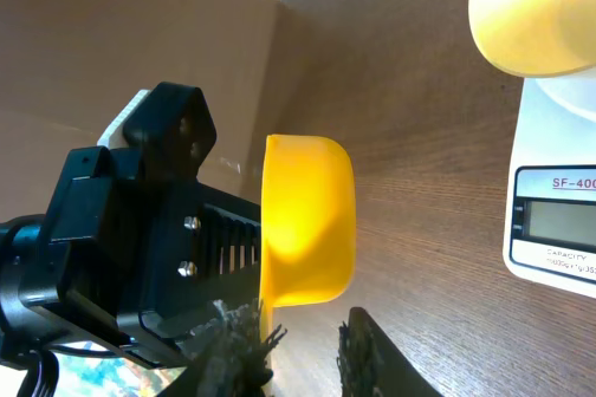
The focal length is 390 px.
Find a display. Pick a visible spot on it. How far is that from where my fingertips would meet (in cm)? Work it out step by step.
Where the fingertips would meet: at (304, 324), depth ≈ 9.5 cm
Display: at (588, 225), depth ≈ 18.2 cm
Ahead = object depth - fingertip depth = 18.2 - 9.5 = 8.7 cm
Right of the fingertips ≈ 13.5 cm
Down from the fingertips ≈ -1.5 cm
Distance = √(ahead² + right² + down²) = √(8.7² + 13.5² + (-1.5)²) = 16.1 cm
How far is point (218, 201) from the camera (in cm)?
16.7
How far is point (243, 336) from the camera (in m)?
0.08
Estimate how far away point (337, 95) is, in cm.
51.5
